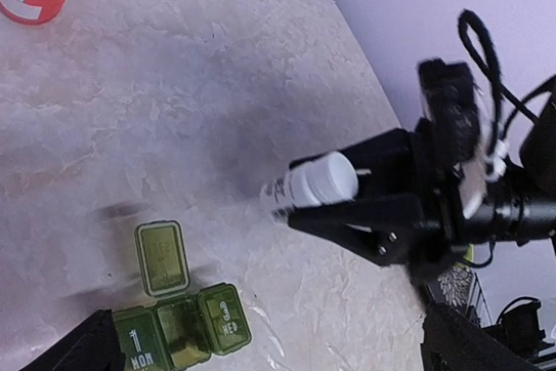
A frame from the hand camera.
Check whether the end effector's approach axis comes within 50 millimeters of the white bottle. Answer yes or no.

yes

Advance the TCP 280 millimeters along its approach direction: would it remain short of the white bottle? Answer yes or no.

no

